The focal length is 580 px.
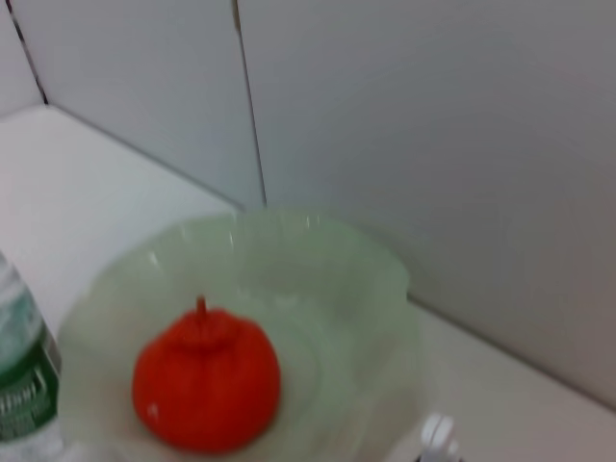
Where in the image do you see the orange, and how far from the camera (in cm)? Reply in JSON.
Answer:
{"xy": [207, 386], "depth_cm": 32.8}

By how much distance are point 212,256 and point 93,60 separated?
0.297 m

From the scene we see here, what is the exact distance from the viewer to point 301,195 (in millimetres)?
474

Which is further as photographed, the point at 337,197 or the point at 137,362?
the point at 337,197

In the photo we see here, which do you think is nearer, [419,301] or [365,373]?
[365,373]

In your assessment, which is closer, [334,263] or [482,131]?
[482,131]

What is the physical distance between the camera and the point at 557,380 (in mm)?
379

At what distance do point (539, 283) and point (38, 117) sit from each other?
62.9 centimetres

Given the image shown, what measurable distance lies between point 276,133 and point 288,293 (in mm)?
125

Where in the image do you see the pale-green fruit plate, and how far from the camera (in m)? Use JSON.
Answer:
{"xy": [371, 290], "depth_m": 0.398}

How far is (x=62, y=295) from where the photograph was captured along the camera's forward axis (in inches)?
18.62

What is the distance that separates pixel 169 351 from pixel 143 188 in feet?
0.959

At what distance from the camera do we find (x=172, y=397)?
0.327 m

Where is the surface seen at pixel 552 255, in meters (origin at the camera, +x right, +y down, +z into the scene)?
(0.136, 0.013, 0.334)

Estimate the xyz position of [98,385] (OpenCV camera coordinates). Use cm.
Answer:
(-12.9, 9.2, 35.2)

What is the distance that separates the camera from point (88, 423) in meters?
0.320

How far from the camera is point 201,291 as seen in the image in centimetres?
43.4

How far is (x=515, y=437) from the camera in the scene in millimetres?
350

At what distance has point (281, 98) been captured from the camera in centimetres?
43.0
